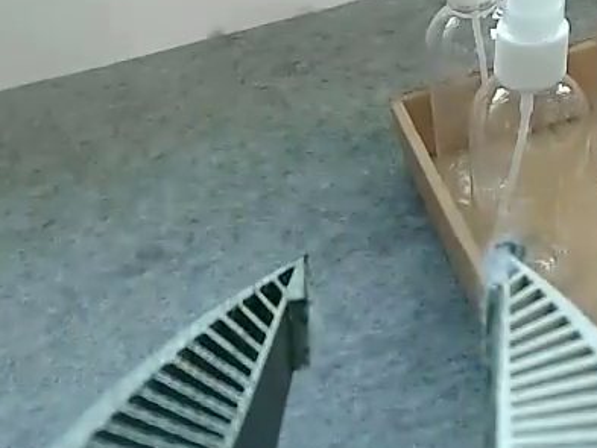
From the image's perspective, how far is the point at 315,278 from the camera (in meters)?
0.316

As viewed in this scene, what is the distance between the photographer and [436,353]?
0.276 meters

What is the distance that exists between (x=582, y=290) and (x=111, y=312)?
0.690ft

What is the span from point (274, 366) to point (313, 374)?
173 mm

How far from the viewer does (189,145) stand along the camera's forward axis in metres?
0.406

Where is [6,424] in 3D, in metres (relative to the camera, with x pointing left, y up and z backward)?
(0.122, -0.083, -0.301)

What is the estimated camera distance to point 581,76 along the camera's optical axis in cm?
33.2

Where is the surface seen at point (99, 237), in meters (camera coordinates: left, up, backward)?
(0.104, -0.007, -0.368)

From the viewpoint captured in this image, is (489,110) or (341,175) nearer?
(489,110)

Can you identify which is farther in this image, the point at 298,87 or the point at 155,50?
the point at 155,50

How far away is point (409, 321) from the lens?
0.946 ft

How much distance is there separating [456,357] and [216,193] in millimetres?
161

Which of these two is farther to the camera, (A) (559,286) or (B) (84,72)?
(B) (84,72)

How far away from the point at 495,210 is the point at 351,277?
73 mm

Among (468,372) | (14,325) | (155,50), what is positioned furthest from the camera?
(155,50)

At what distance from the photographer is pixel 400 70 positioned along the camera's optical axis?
41.1 centimetres

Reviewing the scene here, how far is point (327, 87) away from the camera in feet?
1.361

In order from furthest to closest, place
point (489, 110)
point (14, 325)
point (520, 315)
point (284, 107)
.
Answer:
point (284, 107) → point (14, 325) → point (489, 110) → point (520, 315)

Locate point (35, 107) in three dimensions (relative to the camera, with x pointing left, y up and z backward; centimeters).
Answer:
(17.9, 8.0, -47.4)

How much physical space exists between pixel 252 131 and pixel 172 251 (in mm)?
94

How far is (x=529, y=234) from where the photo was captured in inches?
11.00

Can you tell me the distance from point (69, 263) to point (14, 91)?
195 millimetres

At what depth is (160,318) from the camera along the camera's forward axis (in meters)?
0.321
